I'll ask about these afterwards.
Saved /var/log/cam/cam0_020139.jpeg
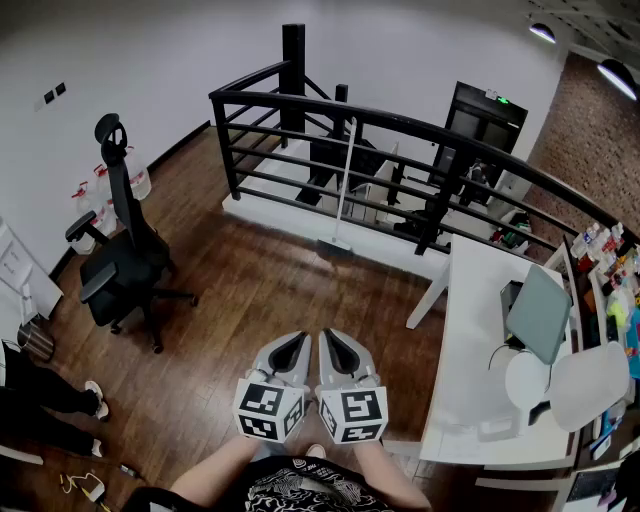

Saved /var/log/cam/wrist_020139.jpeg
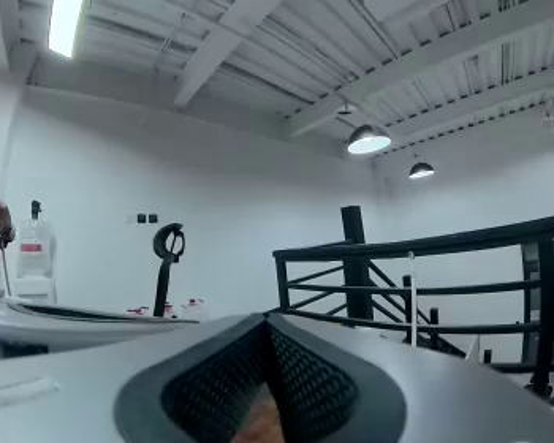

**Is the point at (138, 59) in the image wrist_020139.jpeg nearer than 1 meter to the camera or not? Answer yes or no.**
no

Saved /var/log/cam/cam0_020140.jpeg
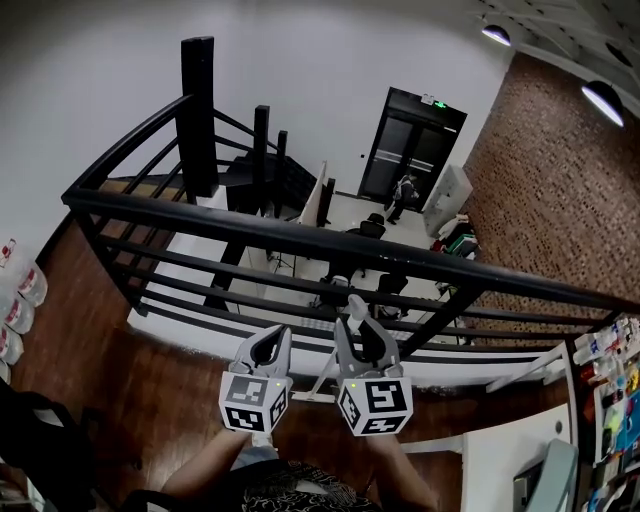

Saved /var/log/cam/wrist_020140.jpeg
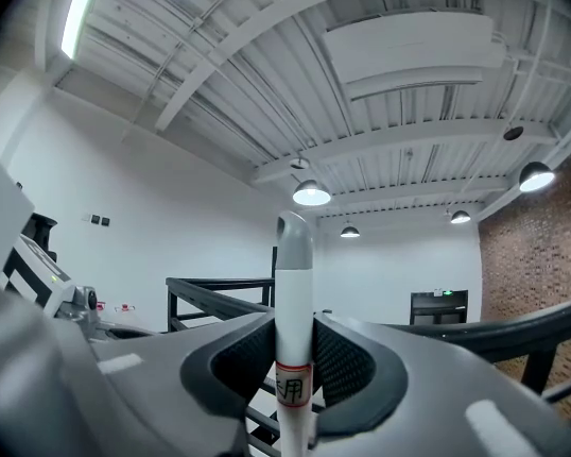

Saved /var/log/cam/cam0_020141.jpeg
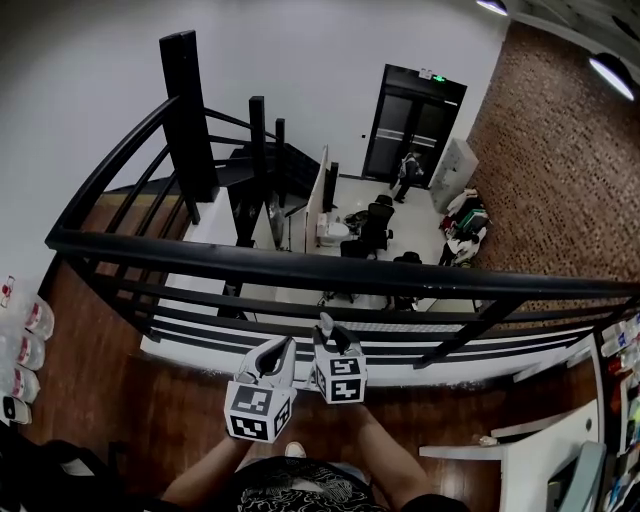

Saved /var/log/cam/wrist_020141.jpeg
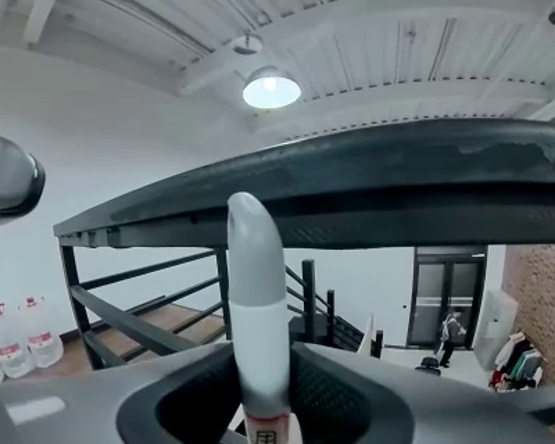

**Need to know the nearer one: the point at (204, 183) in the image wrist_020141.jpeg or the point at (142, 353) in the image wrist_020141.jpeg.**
the point at (204, 183) in the image wrist_020141.jpeg

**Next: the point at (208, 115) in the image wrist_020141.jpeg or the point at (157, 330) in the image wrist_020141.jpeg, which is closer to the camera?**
the point at (157, 330) in the image wrist_020141.jpeg

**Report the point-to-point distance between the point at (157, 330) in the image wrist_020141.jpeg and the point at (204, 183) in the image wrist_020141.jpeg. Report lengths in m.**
0.30 meters

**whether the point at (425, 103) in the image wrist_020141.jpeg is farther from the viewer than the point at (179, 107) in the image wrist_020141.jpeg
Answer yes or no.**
yes

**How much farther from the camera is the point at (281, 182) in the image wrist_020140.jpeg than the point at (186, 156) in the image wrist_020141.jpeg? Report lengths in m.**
1.09 meters

